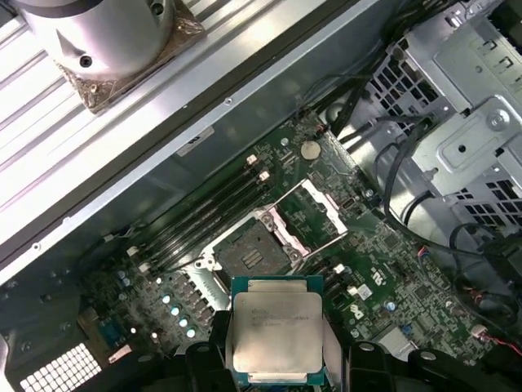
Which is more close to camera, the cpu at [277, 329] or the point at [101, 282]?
The cpu at [277, 329]
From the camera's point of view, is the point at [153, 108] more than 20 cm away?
Yes
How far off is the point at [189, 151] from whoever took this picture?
23.4 cm
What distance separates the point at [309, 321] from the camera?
15.4 cm
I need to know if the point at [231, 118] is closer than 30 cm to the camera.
Yes
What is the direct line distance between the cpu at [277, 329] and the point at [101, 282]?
24.4 cm
